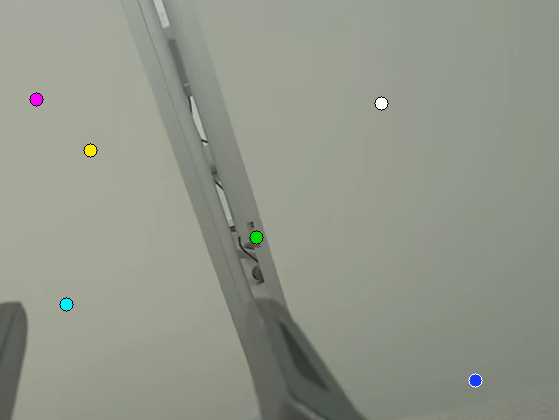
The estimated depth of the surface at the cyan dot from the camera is 65.9 centimeters.
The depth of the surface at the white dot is 64.0 centimeters.
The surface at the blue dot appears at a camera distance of 72.9 centimeters.
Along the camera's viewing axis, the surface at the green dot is 67.1 centimeters out.
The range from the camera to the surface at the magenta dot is 59.4 centimeters.
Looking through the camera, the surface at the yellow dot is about 61.8 centimeters away.
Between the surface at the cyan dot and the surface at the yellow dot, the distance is 20.3 centimeters.
